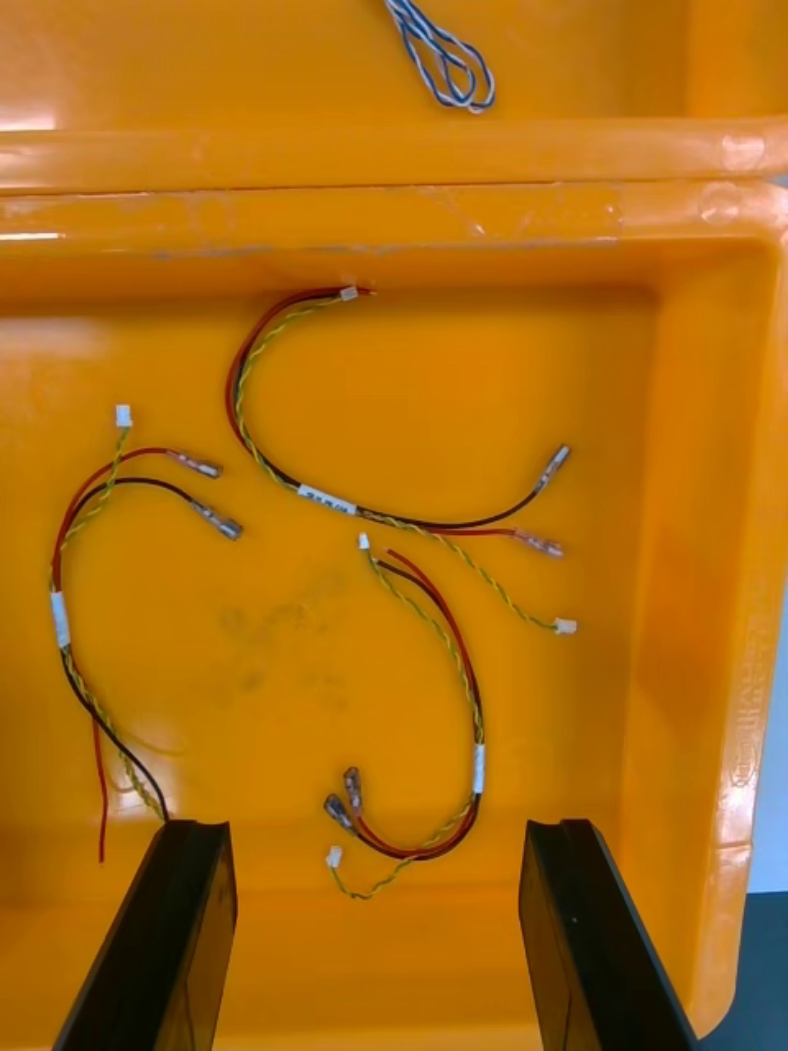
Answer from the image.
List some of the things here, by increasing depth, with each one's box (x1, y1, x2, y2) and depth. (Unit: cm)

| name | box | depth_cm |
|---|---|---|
| orange plastic bin | [0, 0, 788, 192] | 22.0 |
| blue white twisted cable | [384, 0, 496, 115] | 22.1 |
| wire harness | [225, 287, 576, 634] | 23.8 |
| orange plastic bin | [0, 182, 788, 1051] | 24.3 |
| wire harness | [49, 406, 243, 862] | 25.2 |
| wire harness | [323, 534, 486, 902] | 29.3 |

